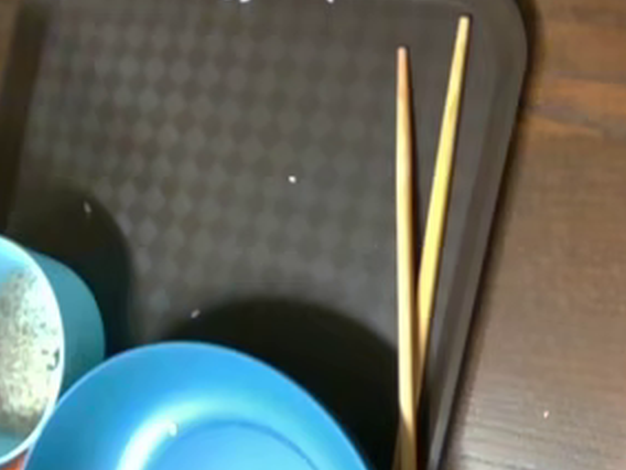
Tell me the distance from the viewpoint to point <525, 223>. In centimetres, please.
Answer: Around 31.7cm.
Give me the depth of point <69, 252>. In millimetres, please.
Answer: About 418mm from the camera.
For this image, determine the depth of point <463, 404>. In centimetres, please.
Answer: The camera is 31.9cm from point <463, 404>.
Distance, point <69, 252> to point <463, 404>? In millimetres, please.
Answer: Best guess: 239mm.
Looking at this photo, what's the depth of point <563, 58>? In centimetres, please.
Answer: 31.9cm, roughly.
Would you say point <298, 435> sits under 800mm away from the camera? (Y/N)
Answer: Y
